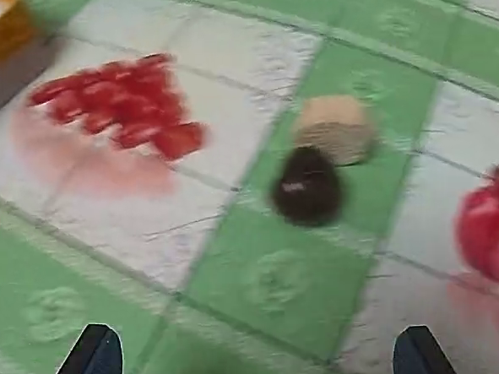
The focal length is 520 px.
(1) What 3D move in camera directions (left/right, up/down, forward/back) takes the beige block at (x=336, y=129) to the position of the dark plum at (x=308, y=187)?
Solution: 1.1 cm left, then 2.1 cm down, then 0.7 cm back
(2) Is the dark plum too wide for the robot's fingers, which open to 5.1 cm? Yes or no?
Solution: No
